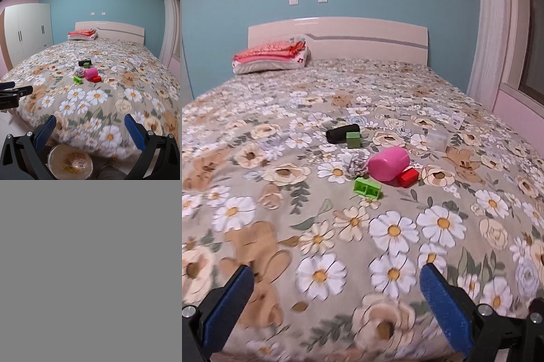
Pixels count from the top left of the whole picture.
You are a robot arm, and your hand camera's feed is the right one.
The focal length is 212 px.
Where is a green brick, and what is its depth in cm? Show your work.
Pixel: (367, 189)
Endpoints: (354, 184), (380, 191)
Apparent size = √((380 − 354)² + (191 − 184)²) = 27 px
Physical size ≈ 4.4 cm
Depth = focal length × physical size ÷ apparent size = 212 × 4.4 ÷ 27 = 34.5 cm
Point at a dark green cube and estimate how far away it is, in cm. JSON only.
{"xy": [353, 139], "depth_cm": 45.2}
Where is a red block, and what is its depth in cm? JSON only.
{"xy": [408, 177], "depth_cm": 36.4}
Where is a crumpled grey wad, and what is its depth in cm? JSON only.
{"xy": [356, 165], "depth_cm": 37.0}
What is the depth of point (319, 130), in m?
0.516
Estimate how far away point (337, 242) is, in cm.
28.0
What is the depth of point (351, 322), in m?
0.228
